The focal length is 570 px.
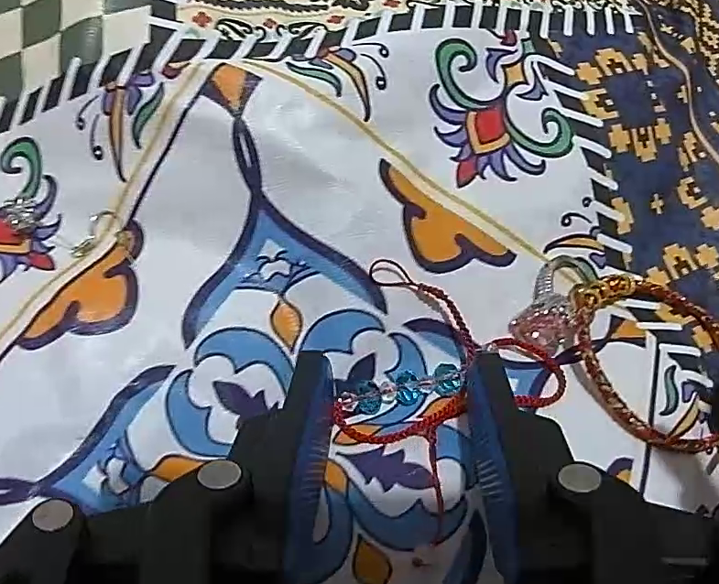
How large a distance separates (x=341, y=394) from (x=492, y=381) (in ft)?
0.110

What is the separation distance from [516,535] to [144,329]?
88 mm

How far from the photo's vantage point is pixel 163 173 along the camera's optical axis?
13.2 centimetres

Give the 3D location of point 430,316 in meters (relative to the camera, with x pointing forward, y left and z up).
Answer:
(0.135, -0.017, -0.006)

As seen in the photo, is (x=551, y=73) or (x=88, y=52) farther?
(x=551, y=73)

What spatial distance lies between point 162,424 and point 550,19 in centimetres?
17.0

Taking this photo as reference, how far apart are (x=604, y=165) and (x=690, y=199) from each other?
4.6 cm

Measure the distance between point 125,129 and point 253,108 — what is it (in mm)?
35

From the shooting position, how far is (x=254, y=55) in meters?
0.136

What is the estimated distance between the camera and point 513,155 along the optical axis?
0.152 metres

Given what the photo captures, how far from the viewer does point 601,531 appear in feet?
0.222

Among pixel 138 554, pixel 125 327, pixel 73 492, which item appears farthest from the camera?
pixel 125 327

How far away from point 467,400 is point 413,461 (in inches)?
0.70

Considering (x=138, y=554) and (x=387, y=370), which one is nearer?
(x=138, y=554)

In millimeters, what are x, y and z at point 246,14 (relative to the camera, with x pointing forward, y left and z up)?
(142, 33, 77)

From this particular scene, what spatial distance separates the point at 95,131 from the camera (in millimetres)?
132

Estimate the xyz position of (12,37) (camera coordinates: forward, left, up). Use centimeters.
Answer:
(13.3, 10.6, 7.2)

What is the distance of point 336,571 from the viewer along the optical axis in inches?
4.01

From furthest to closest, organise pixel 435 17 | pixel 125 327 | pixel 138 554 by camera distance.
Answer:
pixel 435 17 > pixel 125 327 > pixel 138 554

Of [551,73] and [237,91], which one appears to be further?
[551,73]

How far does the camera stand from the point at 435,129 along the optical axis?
0.485ft

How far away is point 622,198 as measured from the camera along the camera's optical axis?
0.527 feet

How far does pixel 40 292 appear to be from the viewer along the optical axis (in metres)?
0.121
